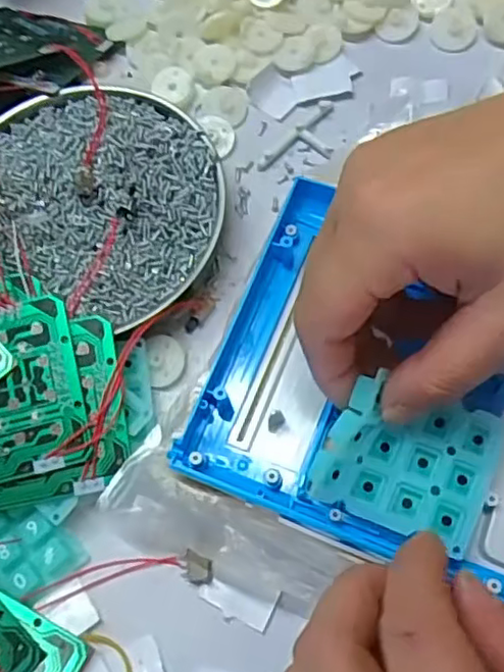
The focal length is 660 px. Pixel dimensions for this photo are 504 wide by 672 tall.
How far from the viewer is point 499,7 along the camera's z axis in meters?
0.351

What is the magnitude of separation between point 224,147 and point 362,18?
0.104 metres

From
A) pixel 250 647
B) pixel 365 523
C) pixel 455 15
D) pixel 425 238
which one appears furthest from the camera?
pixel 455 15

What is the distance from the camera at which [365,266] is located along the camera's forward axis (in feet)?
0.605

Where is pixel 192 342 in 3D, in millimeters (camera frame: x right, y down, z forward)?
(-27, 3, 301)

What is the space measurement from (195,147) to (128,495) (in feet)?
0.531

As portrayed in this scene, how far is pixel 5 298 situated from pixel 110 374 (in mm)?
56

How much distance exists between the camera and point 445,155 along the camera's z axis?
0.183 metres

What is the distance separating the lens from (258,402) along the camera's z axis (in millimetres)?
259

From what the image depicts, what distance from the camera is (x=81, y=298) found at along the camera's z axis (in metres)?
0.294

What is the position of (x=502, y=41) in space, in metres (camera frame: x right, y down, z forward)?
(0.131, -0.155, 0.350)

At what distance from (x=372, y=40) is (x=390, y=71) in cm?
2.2

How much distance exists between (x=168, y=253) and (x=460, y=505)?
0.164 metres

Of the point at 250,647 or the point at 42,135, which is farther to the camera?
the point at 42,135

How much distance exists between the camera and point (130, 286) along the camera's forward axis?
29.6 centimetres

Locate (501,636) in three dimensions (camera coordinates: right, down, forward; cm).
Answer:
(6.8, 8.2, 18.2)

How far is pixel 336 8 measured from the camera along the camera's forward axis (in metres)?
0.357

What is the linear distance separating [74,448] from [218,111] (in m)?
0.189

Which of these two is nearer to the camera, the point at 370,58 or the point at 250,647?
the point at 250,647

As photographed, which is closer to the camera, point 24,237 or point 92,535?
point 92,535

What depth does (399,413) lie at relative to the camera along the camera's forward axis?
22.0 centimetres

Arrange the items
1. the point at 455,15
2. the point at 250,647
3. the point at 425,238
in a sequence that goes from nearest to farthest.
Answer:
the point at 425,238 → the point at 250,647 → the point at 455,15

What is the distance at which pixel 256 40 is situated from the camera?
353mm
